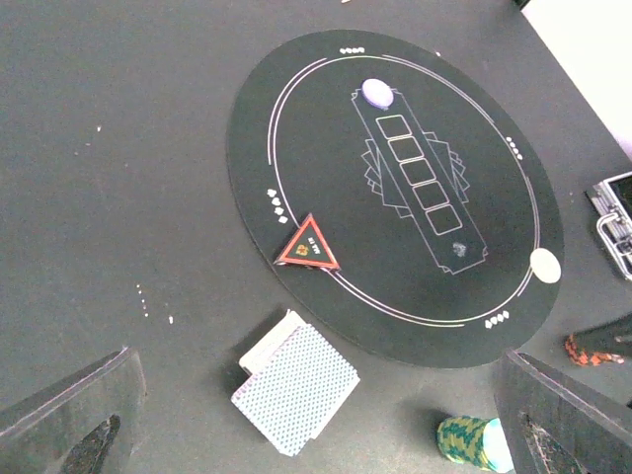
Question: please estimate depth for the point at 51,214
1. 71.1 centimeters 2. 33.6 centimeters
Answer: 2

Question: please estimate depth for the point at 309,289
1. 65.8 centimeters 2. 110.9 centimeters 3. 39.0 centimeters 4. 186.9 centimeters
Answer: 3

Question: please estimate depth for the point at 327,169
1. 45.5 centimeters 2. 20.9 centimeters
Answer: 1

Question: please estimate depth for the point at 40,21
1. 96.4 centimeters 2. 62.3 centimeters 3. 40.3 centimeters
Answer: 3

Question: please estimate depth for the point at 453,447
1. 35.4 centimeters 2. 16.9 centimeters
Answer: 1

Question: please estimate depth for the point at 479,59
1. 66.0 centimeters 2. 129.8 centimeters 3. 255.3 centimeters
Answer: 1

